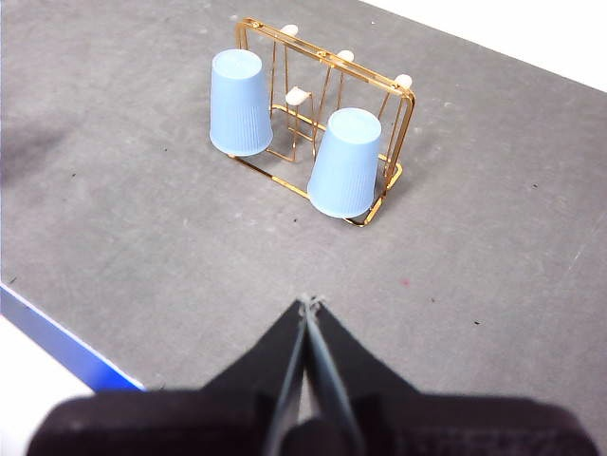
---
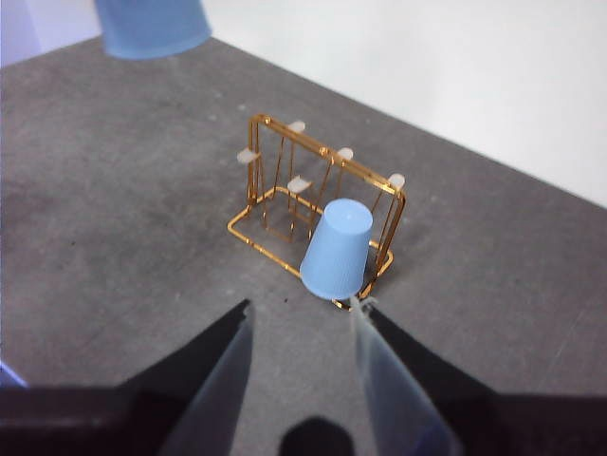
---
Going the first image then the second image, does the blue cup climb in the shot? no
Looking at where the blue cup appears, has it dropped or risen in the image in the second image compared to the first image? dropped
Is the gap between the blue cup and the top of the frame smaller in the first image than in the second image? yes
